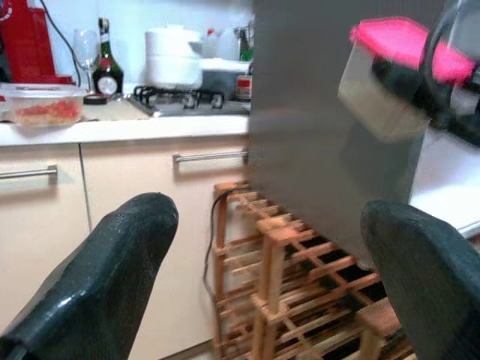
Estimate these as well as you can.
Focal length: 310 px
[INFO] width of the white pot at pixel 174,48 in scene: 17.3 cm
[INFO] the pink-lidded container at pixel 395,40 camera distance: 29.6 cm
